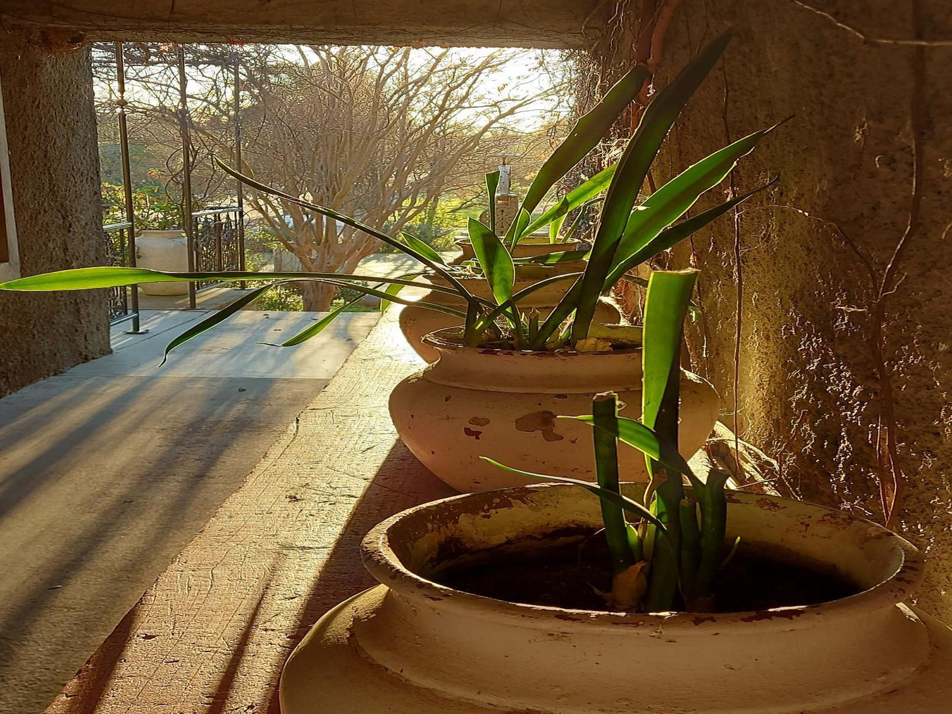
What's the end-to-end length of the pot rim @ (677, 621) (cm)? A rough figure will do. ~40 cm
What's the end-to-end length of the stone urn planter @ (526, 412) (cm)? A rough figure will do. ~43 cm
Which is the far one, the stone urn planter @ (526, 412) or the pot rim @ (677, 621)? The stone urn planter
